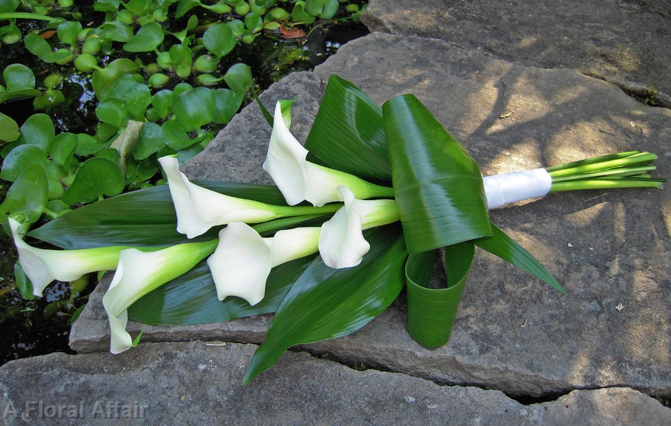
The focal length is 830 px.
[INFO] line length the broad green leaf seen at column 140, row 218 to the round green leaf seen at column 94, row 181: 14.2 cm
[INFO] depth to the surface at column 665, row 345: 70.6 cm
[INFO] the white satin ribbon wrap seen at column 516, row 187 to the surface at column 461, row 351 straight line: 16.5 cm
